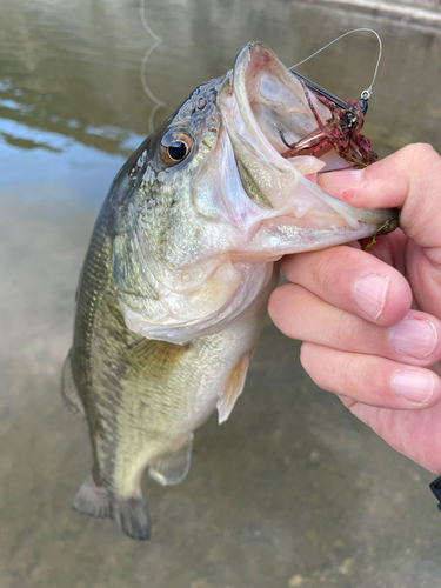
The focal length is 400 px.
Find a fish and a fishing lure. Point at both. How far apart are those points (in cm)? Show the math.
Fish: pixel (192, 275), depth ≈ 14.7 cm
Fishing lure: pixel (338, 120), depth ≈ 12.6 cm
Difference across the image ≈ 6.7 cm
Depth difference = 14.7 − 12.6 = 2.1 cm
Total distance = √(difference across the image² + depth difference²) = √(6.7² + 2.1²) = 7.0 cm
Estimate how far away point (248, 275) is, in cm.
14.8
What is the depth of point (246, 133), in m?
0.119
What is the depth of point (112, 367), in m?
0.221
